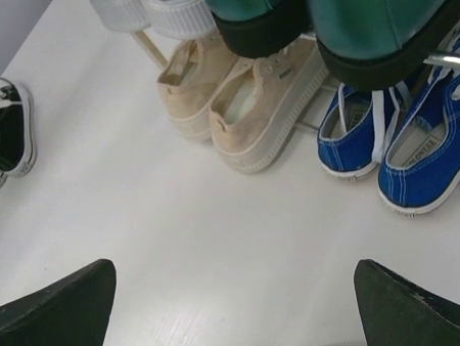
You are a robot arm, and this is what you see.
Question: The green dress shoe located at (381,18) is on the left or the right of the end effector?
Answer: Right.

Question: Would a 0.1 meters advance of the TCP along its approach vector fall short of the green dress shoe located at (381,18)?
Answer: Yes.

